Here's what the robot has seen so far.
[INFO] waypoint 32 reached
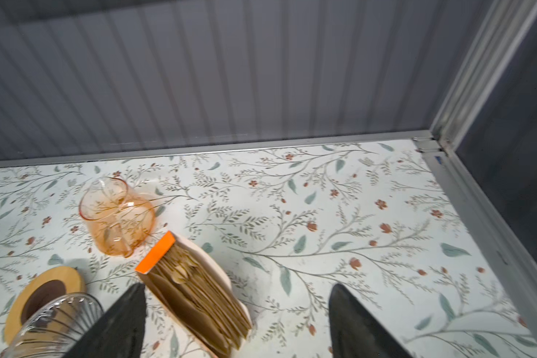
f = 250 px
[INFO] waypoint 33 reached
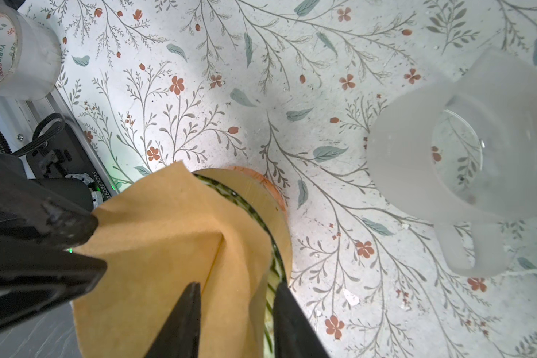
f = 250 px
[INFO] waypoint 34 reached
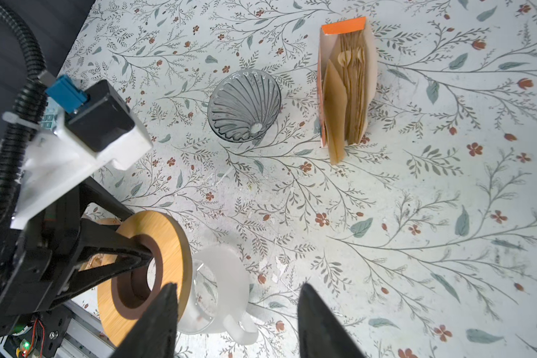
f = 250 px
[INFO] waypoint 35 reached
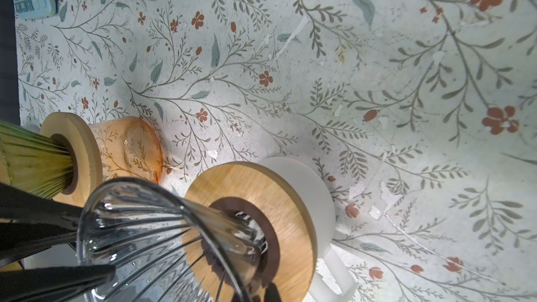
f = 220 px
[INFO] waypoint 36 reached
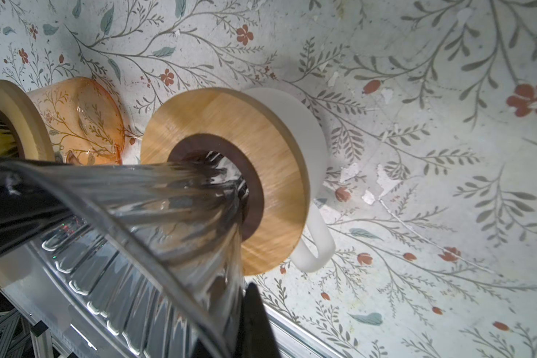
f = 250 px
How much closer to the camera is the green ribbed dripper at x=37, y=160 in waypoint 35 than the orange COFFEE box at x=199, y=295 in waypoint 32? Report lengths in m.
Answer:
0.078 meters
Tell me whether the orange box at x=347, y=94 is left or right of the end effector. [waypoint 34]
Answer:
right
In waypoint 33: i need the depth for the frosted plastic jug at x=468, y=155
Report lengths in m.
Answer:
0.211 meters
